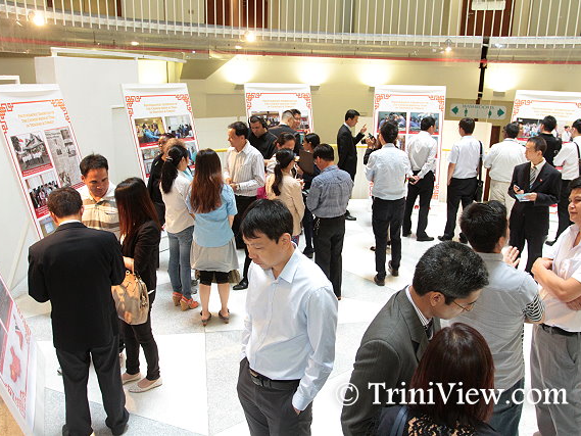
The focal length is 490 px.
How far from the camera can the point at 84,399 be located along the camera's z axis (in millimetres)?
2756

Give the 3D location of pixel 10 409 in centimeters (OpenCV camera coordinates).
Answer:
(-126, 86, 218)

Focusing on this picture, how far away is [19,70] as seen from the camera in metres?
7.31

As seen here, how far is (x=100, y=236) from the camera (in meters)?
2.55

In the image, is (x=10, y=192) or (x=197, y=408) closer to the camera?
(x=197, y=408)

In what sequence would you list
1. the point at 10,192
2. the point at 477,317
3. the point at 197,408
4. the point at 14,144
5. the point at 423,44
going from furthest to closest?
the point at 423,44 → the point at 10,192 → the point at 14,144 → the point at 197,408 → the point at 477,317

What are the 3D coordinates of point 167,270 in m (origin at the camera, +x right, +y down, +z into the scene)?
(-1.30, 0.55, 5.18)

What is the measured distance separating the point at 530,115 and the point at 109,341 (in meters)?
7.73

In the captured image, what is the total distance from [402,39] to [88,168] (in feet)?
26.2

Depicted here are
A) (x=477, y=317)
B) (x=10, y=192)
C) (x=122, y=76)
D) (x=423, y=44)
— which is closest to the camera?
(x=477, y=317)

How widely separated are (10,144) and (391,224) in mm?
3707

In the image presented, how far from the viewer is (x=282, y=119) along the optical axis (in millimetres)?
7081

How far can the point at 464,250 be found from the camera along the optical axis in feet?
5.96

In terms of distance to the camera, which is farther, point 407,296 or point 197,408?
point 197,408

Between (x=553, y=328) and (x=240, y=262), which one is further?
(x=240, y=262)

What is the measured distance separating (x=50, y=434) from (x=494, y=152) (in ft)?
18.5

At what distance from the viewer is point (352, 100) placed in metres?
10.7

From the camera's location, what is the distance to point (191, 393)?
3.38 m

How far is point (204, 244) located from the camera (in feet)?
13.1

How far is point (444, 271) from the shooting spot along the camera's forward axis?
170 centimetres

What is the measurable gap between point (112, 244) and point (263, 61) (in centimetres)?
844

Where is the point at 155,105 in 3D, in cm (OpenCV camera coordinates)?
(-159, -133, 575)

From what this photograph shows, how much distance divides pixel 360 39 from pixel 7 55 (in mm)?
6252
